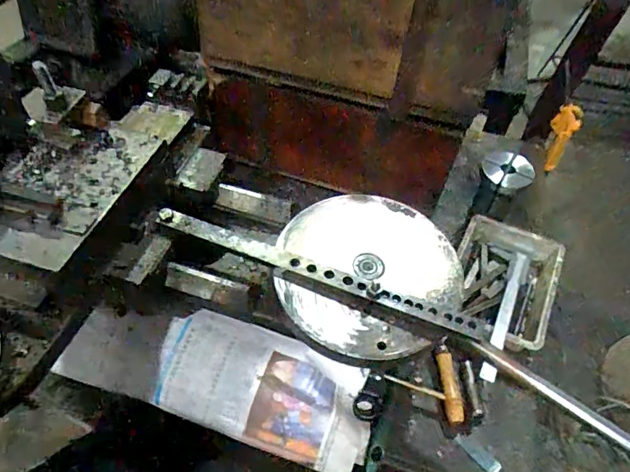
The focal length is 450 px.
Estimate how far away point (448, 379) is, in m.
0.507
